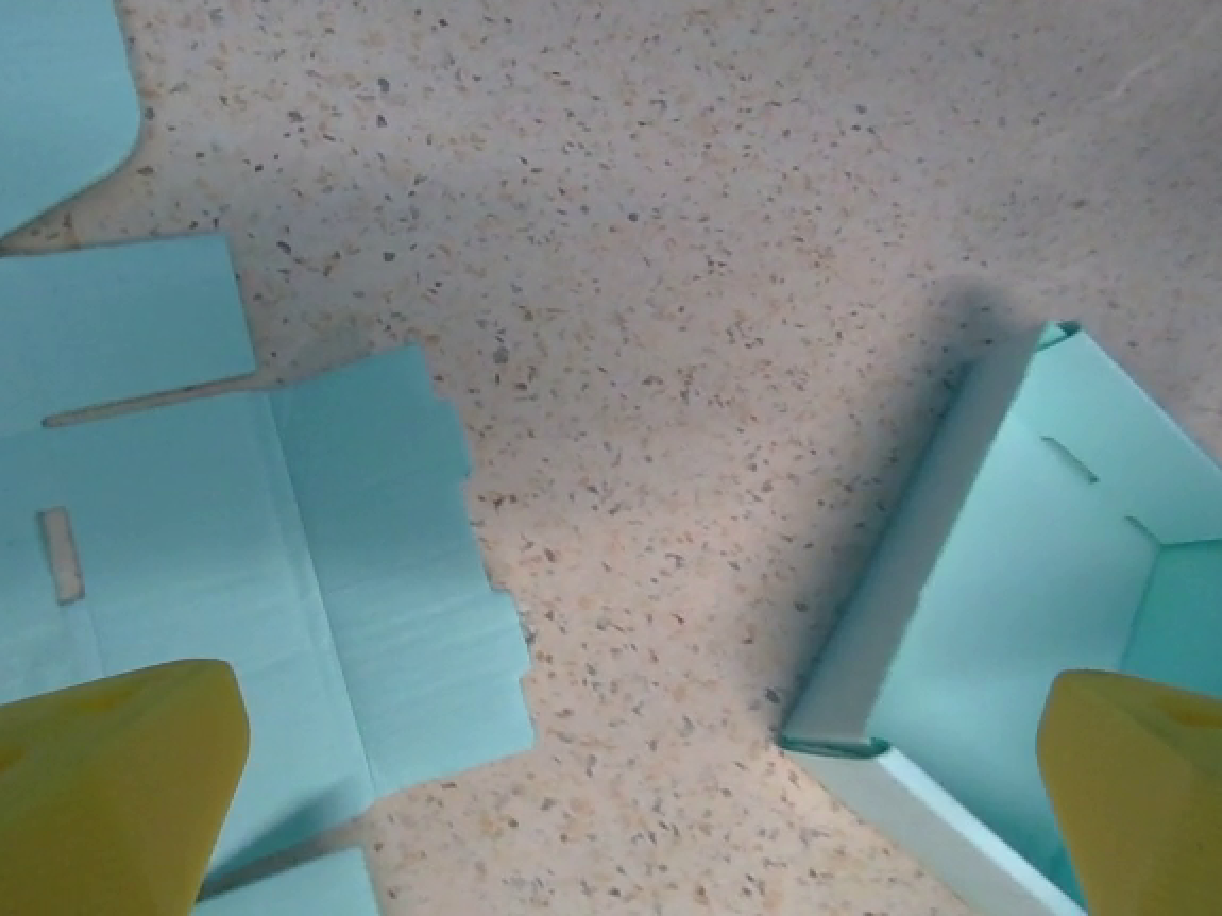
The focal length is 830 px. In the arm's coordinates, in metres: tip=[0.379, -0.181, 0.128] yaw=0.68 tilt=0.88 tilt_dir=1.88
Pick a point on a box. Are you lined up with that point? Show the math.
Box: at (1076, 555)
Where the gripper would land if it went straight down: (454, 697)
Gap right in the picture ≈ 0.210 m
Gap up in the picture ≈ 0.046 m
Picture right, in the arm's axes = (cos(yaw), sin(yaw)) = (cos(0.68), sin(0.68)) = (0.778, 0.629)
Picture up, in the arm's axes = (-sin(yaw), cos(yaw)) = (-0.629, 0.778)
Move = gap right * picture right + gap up * picture up = 0.210 * (0.778, 0.629) + 0.046 * (-0.629, 0.778) = (0.134, 0.168) m
Goal = tip + move = (0.379, -0.181) + (0.134, 0.168) = (0.513, -0.013) m
Distance to move = sqrt(0.134^2 + 0.168^2) = 0.215 m
Lined up (within 0.02 m)? 0.215 >= 0.02, so no
